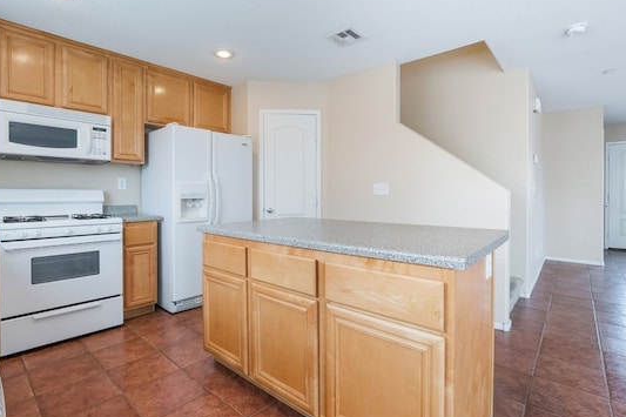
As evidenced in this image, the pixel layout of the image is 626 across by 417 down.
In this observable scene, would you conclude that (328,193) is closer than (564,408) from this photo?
No

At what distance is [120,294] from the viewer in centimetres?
283

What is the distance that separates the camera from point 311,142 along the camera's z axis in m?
3.90

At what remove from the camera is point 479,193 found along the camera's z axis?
115 inches

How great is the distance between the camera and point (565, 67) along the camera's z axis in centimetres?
338

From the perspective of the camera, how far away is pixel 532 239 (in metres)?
3.84

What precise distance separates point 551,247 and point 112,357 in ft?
20.4

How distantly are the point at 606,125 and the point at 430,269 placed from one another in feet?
24.4

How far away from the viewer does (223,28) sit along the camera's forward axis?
8.45 feet

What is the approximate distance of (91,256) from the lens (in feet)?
8.64

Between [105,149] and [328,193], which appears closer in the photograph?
[105,149]

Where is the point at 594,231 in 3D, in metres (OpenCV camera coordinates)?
(4.26, 0.35, 5.19)

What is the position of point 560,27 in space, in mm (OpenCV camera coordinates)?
(1892, -1386, 2555)

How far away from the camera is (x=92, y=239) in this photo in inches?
103

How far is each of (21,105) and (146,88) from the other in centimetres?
103

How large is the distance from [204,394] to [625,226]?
777cm

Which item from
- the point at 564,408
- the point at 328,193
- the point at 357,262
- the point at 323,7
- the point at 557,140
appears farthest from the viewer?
the point at 557,140

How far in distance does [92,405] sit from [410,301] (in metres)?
1.78

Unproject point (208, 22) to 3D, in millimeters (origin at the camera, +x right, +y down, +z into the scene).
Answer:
(-791, -1403, 2476)

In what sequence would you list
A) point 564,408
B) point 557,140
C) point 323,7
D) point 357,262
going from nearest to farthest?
point 357,262 < point 564,408 < point 323,7 < point 557,140

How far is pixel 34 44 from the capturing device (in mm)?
2557

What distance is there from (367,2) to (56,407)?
300cm

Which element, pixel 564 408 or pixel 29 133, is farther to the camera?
pixel 29 133
